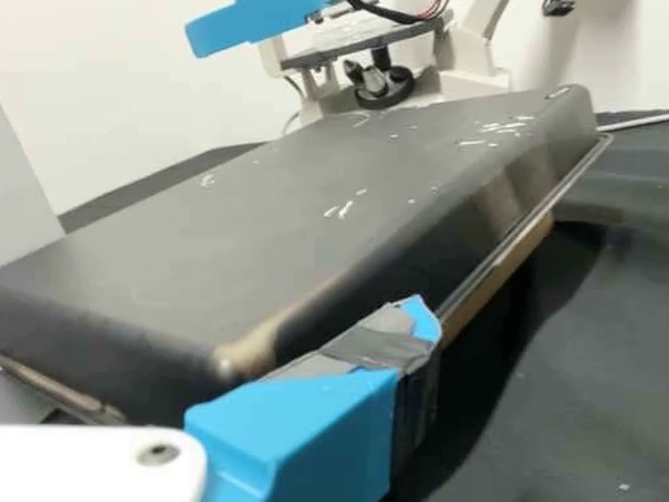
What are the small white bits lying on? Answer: The upturned dark tray.
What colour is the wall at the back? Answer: The wall at the back is white.
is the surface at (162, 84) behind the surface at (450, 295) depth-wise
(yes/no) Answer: Yes.
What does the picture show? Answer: A blue gripper finger wrapped in grey tape is beside an upturned dark tray scattered with small white bits, with more robotic equipment behind it.
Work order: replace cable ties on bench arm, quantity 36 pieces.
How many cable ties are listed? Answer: The work order lists 36 pieces.
